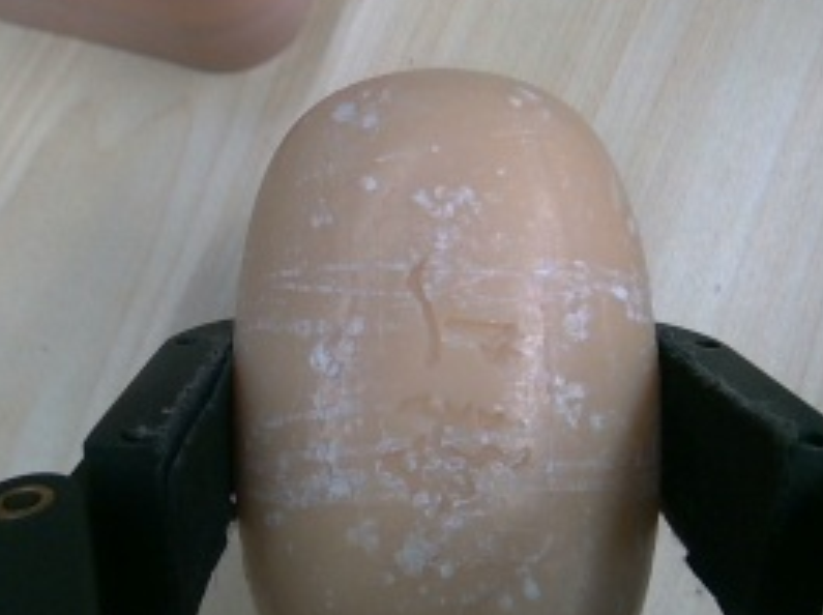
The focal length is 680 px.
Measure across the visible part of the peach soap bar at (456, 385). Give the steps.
Real span ≈ 5.1 cm
Endpoints: (237, 385), (656, 385)
Apparent span = 656 − 237 = 419 px
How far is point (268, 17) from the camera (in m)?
0.136
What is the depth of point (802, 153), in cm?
15.4
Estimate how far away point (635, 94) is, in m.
0.156
